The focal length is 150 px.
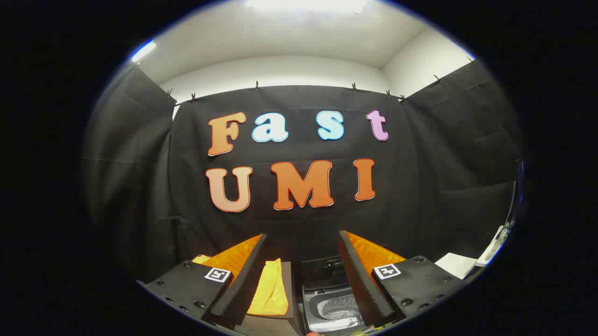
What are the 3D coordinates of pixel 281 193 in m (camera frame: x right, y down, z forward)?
(-0.125, 0.150, 0.870)

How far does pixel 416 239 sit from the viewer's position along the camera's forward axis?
2.848 feet

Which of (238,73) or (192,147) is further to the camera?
(238,73)

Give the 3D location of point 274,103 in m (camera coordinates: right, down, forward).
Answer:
(-0.202, -0.561, 0.959)

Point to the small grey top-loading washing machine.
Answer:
[332, 311]

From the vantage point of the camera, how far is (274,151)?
2.956ft

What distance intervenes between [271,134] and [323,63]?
1281 mm

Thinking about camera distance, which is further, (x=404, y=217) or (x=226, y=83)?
(x=226, y=83)

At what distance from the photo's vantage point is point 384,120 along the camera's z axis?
39.68 inches

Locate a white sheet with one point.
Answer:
(455, 264)

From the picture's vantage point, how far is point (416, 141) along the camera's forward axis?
955 millimetres

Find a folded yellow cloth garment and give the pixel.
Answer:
(271, 289)

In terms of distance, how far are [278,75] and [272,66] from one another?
0.200 meters

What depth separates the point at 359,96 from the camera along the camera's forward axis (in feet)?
3.394

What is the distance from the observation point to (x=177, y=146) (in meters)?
0.804

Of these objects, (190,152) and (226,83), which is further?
(226,83)

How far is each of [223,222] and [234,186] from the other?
29.9cm

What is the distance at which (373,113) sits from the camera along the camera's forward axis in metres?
1.006

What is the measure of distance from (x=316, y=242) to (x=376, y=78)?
209.7 centimetres

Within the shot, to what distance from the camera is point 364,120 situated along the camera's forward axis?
0.992 m
